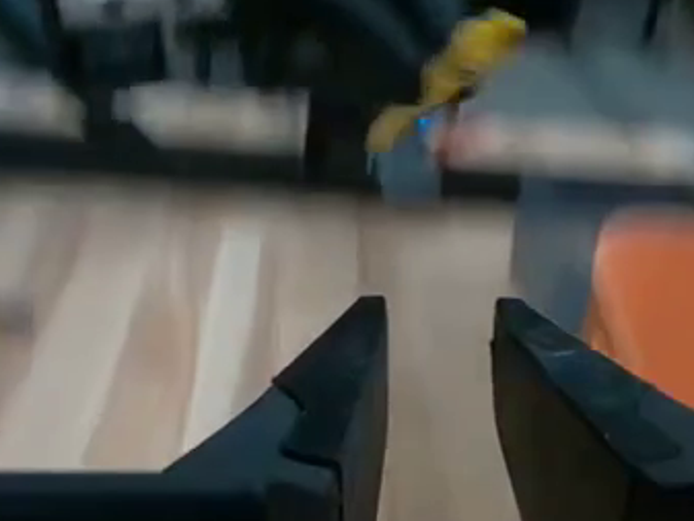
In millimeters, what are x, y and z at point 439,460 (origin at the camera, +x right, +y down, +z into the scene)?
(48, 101, 343)

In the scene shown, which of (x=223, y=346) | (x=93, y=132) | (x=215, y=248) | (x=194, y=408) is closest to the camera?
(x=194, y=408)

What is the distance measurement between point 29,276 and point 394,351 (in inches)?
9.17

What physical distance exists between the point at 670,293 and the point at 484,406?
0.12m

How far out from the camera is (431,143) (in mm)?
628

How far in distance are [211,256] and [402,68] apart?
0.34 metres

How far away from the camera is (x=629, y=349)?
0.25 metres

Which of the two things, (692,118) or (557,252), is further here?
(692,118)

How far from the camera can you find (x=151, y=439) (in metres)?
0.34

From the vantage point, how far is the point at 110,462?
326 mm

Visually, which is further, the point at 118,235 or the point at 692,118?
the point at 692,118

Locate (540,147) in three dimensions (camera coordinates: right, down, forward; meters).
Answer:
(0.198, -0.115, 0.665)

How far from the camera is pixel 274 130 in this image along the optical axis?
1.972ft

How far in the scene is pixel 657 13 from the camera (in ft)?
11.63

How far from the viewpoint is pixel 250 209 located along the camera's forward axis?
53.0cm

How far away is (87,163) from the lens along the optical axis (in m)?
0.54

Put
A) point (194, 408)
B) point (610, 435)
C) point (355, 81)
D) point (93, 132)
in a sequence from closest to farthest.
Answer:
1. point (610, 435)
2. point (355, 81)
3. point (194, 408)
4. point (93, 132)

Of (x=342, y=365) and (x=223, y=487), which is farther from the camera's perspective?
(x=342, y=365)

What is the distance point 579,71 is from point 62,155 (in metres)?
3.25

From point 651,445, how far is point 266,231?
0.45 metres

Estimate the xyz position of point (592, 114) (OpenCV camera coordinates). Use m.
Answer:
(1.091, -0.650, 2.877)

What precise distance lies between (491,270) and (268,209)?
0.18 meters

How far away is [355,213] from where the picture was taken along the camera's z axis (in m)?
0.54
